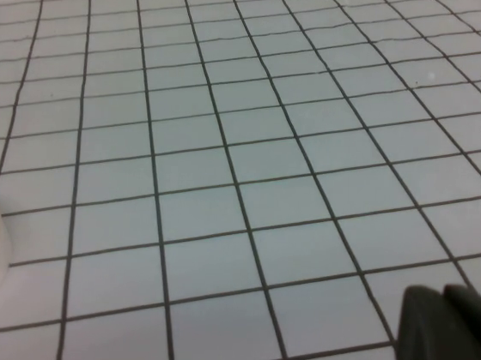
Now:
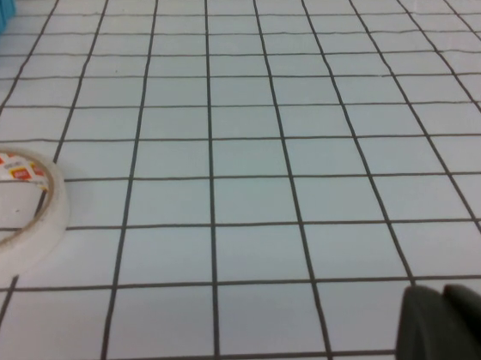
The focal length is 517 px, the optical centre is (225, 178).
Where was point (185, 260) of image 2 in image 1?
[135, 283]
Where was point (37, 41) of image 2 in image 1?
out of view
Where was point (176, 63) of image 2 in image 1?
[113, 80]
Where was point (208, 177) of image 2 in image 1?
[153, 195]
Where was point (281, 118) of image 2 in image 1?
[222, 126]
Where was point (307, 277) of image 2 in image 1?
[258, 285]
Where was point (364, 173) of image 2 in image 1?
[309, 172]
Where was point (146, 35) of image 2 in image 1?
[80, 54]
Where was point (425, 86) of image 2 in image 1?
[361, 78]
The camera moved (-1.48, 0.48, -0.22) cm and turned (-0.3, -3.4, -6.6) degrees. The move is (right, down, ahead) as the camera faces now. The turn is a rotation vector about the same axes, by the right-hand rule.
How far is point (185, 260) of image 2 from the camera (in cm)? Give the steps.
Same point in image 1: (135, 283)
Lens distortion: small
Corrected for the turn = (135, 283) rotated by (0.3, 3.4, 6.6) degrees = (155, 270)
Parallax in x = 155 − 185 = -30 px
Pixels from centre = 155 − 225 = -70 px
Depth = (focal length × move right − pixels from centre × move ahead) ÷ parallax = (517 × (-1.48) − (-70) × (-0.22)) ÷ (-30) = (-765.16 − 15.4) ÷ (-30) = -780.56 ÷ (-30) = 26.0 cm
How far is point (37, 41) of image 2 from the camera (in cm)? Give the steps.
Same point in image 1: out of view, so can't triangulate
Depth ≈ 44.4 cm
